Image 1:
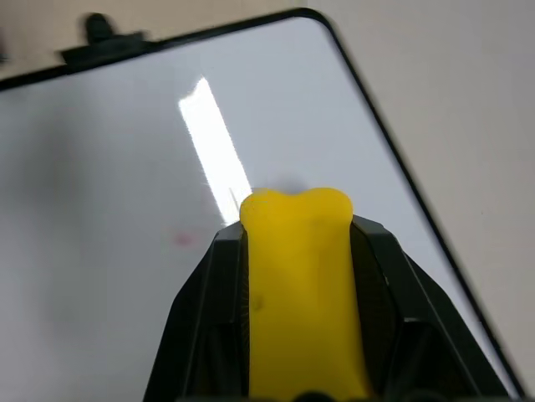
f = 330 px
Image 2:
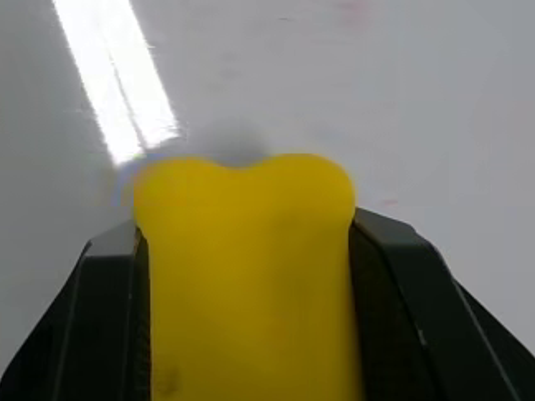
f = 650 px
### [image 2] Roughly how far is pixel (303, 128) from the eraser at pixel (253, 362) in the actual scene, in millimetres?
Estimated: 54 mm.

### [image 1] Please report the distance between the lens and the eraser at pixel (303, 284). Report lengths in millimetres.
The depth is 83 mm.

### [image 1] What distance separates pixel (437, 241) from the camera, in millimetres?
Around 121 mm.

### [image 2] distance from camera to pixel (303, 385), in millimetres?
Estimated at 82 mm.

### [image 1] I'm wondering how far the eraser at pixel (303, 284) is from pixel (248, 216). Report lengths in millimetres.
It's about 23 mm.

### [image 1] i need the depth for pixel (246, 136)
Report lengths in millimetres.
Approximately 120 mm.

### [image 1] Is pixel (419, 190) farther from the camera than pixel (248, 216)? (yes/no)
Yes.

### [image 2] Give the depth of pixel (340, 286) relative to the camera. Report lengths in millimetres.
Approximately 88 mm.

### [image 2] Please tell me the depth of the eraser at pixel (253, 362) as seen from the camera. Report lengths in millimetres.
Approximately 82 mm.

